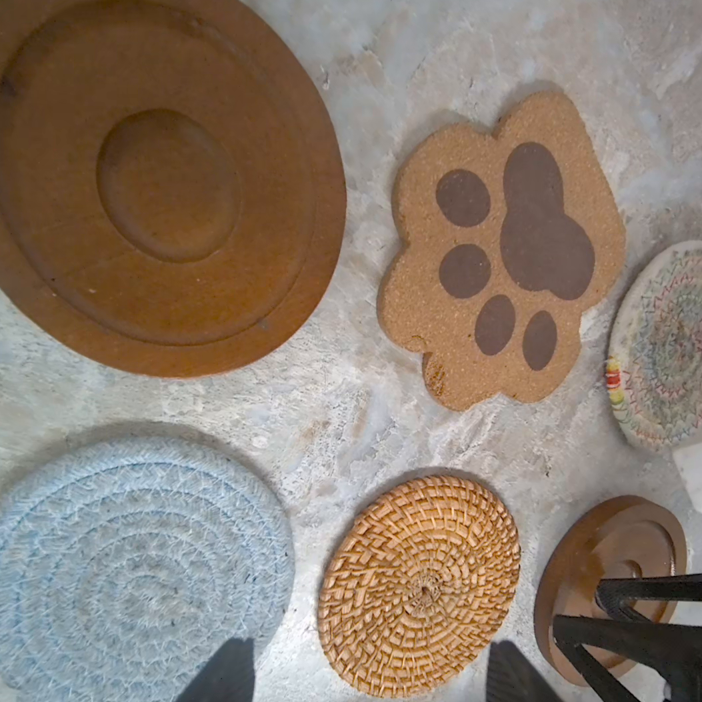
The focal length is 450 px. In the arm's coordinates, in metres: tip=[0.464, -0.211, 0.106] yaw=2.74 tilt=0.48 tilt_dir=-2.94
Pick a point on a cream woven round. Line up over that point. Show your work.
Cream woven round: pixel (678, 344)
Where the gripper would land: (276, 496)
Gap right in the picture ≈ 0.220 m
Gap up in the picture ≈ 0.049 m
Picture right, in the arm's axes = (cos(yaw), sin(yaw)) = (cos(2.74), sin(2.74)) = (-0.920, 0.391)
Picture up, in the arm's axes = (-sin(yaw), cos(yaw)) = (-0.391, -0.920)
Move = gap right * picture right + gap up * picture up = 0.220 * (-0.920, 0.391) + 0.049 * (-0.391, -0.920) = (-0.222, 0.041) m
New position = tip + move = (0.464, -0.211) + (-0.222, 0.041) = (0.242, -0.170) m
Length of the move = sqrt((-0.222)^2 + 0.041^2) = 0.226 m
Already lined up (within 0.02 m)? 0.226 >= 0.02, so no
